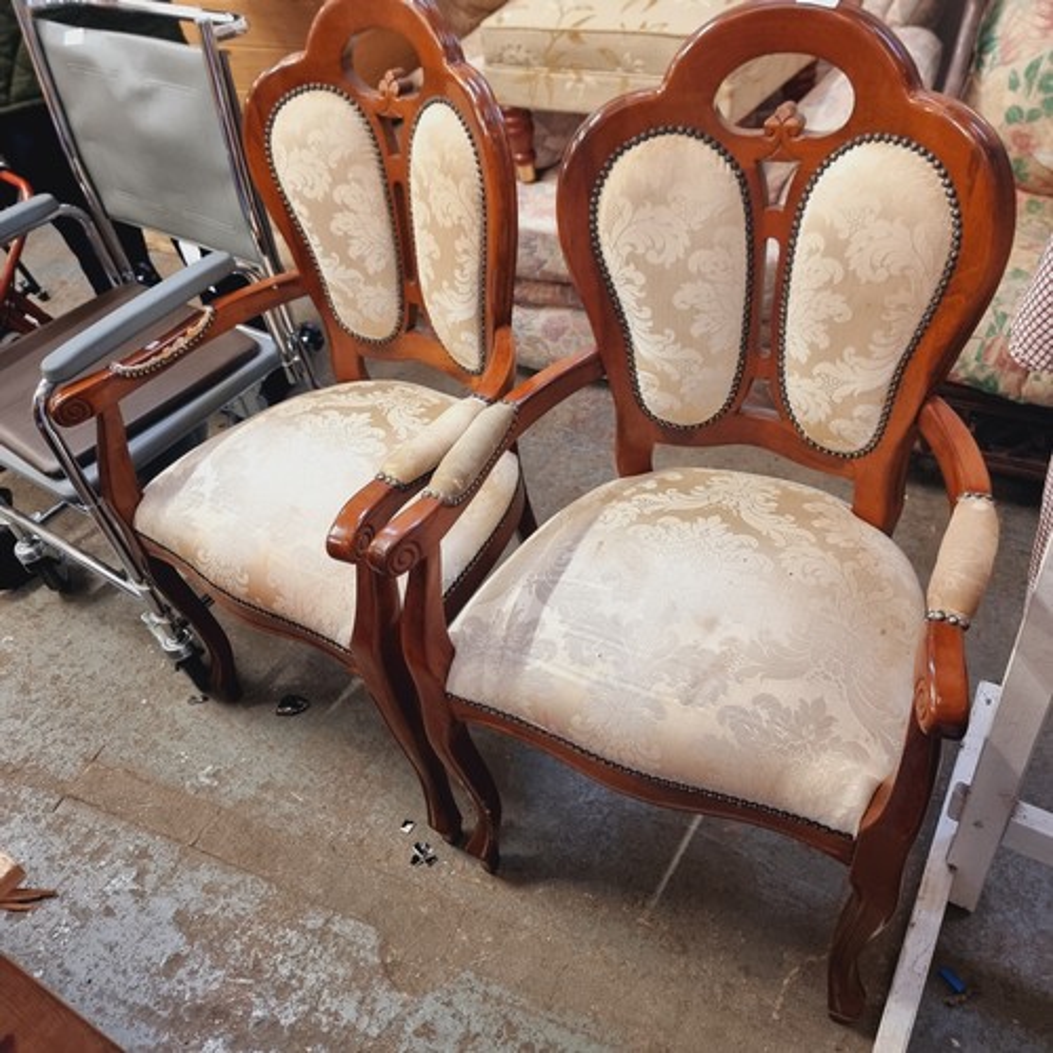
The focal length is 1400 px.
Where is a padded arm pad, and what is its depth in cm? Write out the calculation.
Location: (133, 316)
Endpoints: (45, 375), (232, 257)
Apparent size = sqrt((232 - 45)**2 + (375 - 257)**2) = 221 px
Physical size ~ 30.0 cm
Depth = focal length * physical size / apparent size = 1400 * 30.0 / 221 = 190.0 cm
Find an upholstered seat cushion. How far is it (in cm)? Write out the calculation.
Location: (702, 645)
Endpoints: (470, 603), (912, 674)
Apparent size = sqrt((912 - 470)**2 + (674 - 603)**2) = 448 px
Physical size ~ 51.3 cm
Depth = focal length * physical size / apparent size = 1400 * 51.3 / 448 = 160.3 cm
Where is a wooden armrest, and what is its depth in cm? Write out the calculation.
Location: (952, 571)
Endpoints: (944, 731), (961, 420)
Apparent size = sqrt((961 - 944)**2 + (731 - 420)**2) = 311 px
Physical size ~ 31.5 cm
Depth = focal length * physical size / apparent size = 1400 * 31.5 / 311 = 141.8 cm
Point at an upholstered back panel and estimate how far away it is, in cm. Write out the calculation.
Location: (864, 285)
Endpoints: (826, 449), (898, 142)
Apparent size = sqrt((898 - 826)**2 + (449 - 142)**2) = 315 px
Physical size ~ 35.3 cm
Depth = focal length * physical size / apparent size = 1400 * 35.3 / 315 = 156.9 cm
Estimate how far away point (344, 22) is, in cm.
178.4
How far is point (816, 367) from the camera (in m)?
1.660
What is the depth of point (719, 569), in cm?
164.7
